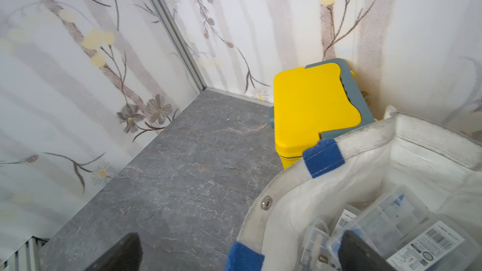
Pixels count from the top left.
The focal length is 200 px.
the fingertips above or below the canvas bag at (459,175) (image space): Below.
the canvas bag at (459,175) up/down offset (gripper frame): 2.8 cm down.
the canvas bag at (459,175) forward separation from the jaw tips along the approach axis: 8.8 cm.
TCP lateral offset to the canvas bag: 20.6 cm right.
